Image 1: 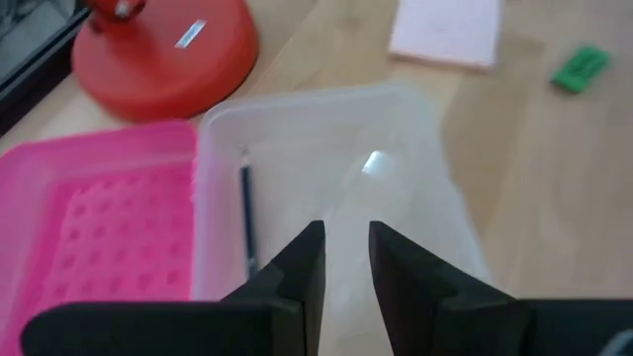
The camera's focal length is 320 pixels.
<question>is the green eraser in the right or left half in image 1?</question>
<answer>Right.</answer>
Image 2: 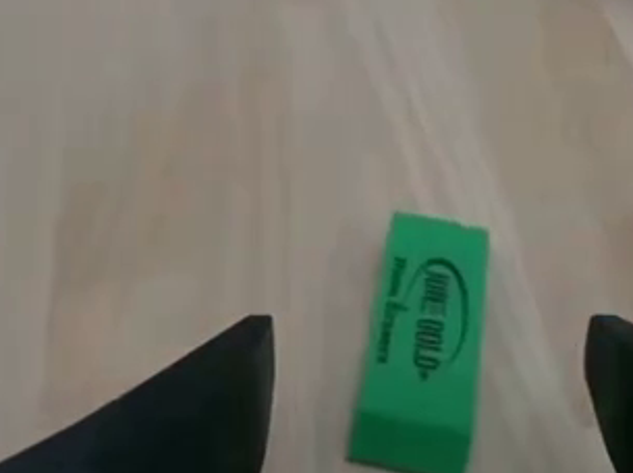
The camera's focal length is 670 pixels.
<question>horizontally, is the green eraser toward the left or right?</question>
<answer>Right.</answer>
